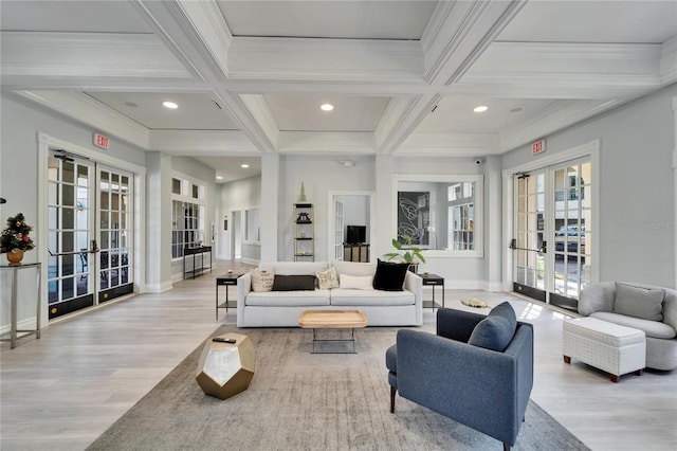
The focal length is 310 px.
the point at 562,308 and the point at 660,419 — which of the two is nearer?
the point at 660,419

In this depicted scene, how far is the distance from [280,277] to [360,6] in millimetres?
3254

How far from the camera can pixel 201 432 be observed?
1999 millimetres

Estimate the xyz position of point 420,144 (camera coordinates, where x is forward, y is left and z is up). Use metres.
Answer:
(5.98, -1.58, 1.56)

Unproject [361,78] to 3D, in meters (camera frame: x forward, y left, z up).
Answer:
(3.10, -0.23, 1.47)

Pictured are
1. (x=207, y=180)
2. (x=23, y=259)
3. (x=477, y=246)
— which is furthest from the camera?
(x=207, y=180)

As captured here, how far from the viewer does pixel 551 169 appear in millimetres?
5121

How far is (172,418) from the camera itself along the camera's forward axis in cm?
214

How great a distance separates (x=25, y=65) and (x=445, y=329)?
15.1 feet

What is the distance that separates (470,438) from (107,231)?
19.7ft

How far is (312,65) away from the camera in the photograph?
10.0 ft

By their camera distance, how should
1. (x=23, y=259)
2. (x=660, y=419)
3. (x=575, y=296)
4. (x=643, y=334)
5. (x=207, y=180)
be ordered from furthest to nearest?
(x=207, y=180) > (x=575, y=296) > (x=23, y=259) > (x=643, y=334) > (x=660, y=419)

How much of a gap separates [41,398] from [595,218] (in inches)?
242

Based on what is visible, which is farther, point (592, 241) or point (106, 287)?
point (106, 287)

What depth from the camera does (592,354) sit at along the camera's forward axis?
9.12 feet

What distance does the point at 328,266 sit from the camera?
4633 mm

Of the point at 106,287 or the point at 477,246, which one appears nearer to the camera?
the point at 106,287

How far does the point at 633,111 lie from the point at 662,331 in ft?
8.20

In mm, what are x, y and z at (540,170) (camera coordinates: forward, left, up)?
(5414, -3518, 951)

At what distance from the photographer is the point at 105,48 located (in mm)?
2994

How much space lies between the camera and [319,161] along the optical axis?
6.47m

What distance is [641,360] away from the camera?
2.72 metres

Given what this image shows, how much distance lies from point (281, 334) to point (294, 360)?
781 millimetres
